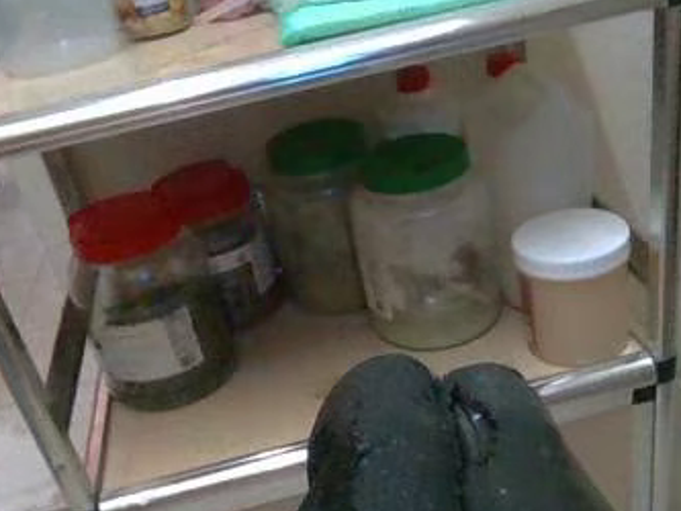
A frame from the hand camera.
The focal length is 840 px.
- depth at the short white-lidded container: 0.736 m
- larger camera distance point [362, 469] or point [297, 358]: point [297, 358]
